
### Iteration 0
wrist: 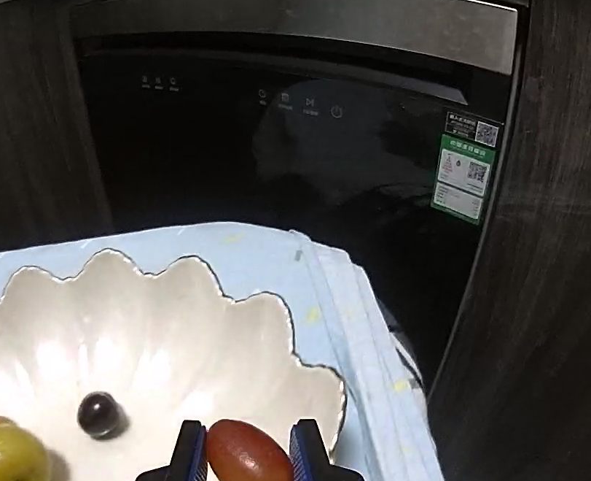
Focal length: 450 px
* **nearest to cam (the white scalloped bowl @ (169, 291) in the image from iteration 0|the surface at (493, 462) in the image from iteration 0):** the white scalloped bowl @ (169, 291) in the image from iteration 0

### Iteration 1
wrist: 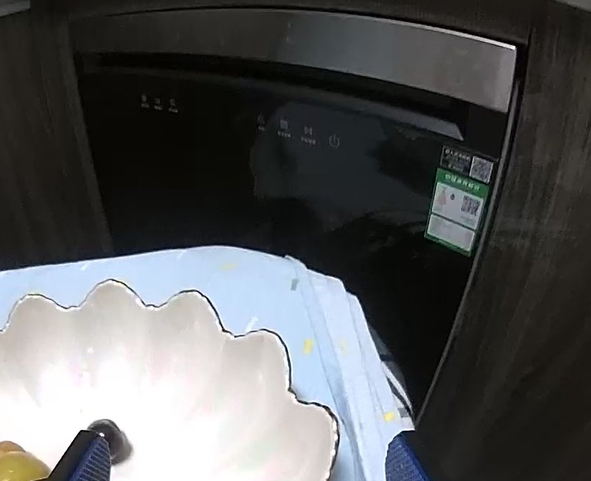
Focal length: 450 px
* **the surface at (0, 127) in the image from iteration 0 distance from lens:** 55.1 centimeters
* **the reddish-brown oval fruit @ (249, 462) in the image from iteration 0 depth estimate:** 10.1 centimeters

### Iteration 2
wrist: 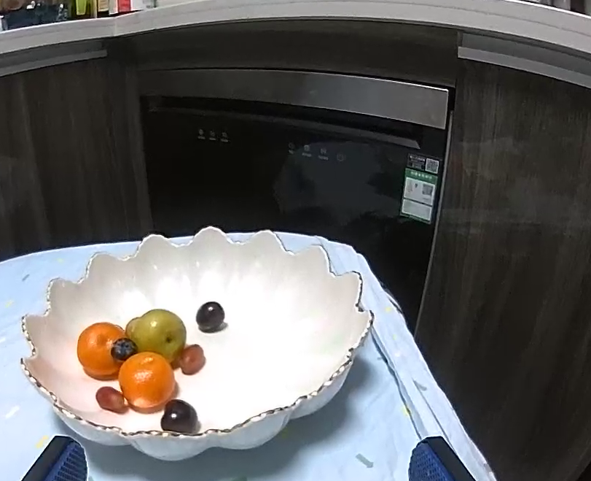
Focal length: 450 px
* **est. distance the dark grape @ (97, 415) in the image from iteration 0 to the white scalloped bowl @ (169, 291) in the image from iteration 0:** 8.6 centimeters
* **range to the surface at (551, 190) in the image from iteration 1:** 28.2 centimeters
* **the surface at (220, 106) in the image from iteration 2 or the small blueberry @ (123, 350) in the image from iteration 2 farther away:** the surface at (220, 106) in the image from iteration 2
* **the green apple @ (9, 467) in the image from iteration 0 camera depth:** 16.2 centimeters
